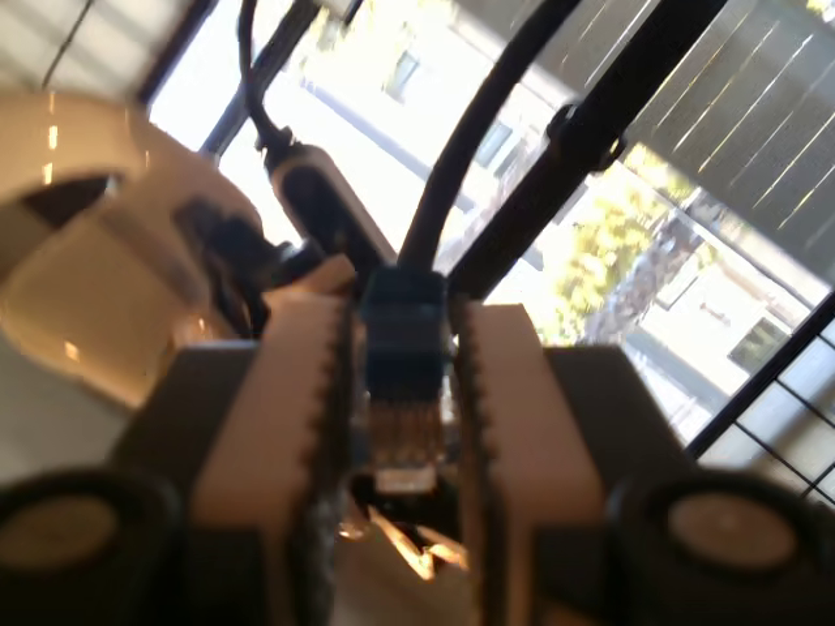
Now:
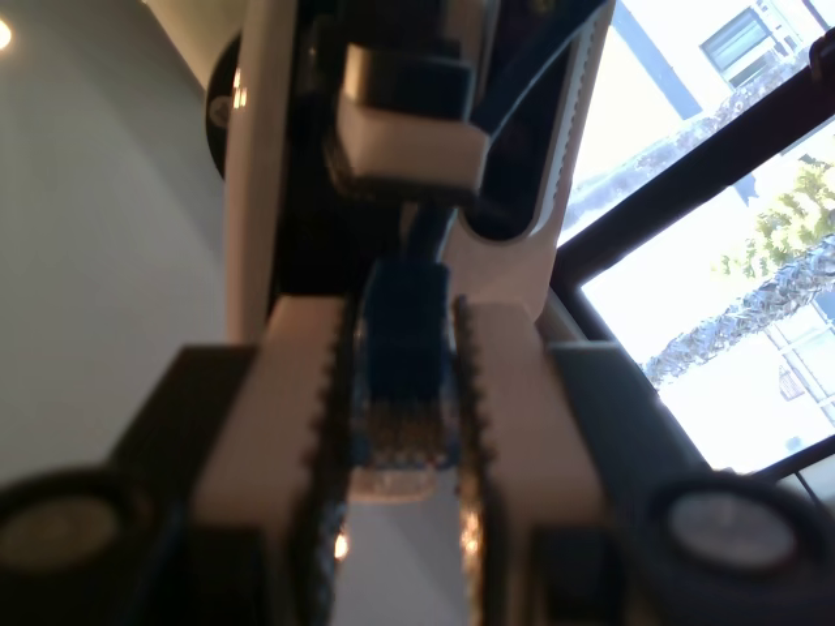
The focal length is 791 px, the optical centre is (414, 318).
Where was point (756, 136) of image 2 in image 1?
[528, 213]
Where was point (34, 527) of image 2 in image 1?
on the gripper
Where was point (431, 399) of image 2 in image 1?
on the gripper
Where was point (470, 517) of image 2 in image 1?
moved
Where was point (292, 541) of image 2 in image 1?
on the gripper
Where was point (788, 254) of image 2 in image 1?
[590, 312]
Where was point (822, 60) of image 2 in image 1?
[559, 138]
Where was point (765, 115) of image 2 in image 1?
[530, 193]
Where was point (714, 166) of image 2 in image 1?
[501, 247]
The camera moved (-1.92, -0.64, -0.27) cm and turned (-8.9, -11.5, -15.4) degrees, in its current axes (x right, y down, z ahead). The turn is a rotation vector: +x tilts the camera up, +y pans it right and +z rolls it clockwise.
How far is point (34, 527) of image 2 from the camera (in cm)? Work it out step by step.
Same point in image 1: it moves with the camera, so can't triangulate
Depth ≈ 6.8 cm
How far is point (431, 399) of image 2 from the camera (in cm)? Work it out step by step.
Same point in image 1: it moves with the camera, so can't triangulate
Depth ≈ 10.4 cm
